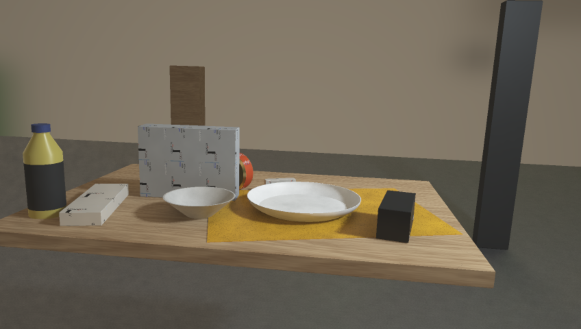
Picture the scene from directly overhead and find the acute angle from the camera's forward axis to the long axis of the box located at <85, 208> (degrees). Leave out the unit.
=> 7
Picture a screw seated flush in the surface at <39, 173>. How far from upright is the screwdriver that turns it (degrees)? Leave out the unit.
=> 90
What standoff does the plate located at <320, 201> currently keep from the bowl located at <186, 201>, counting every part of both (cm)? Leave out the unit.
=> 3
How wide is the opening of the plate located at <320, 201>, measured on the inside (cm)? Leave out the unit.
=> 23
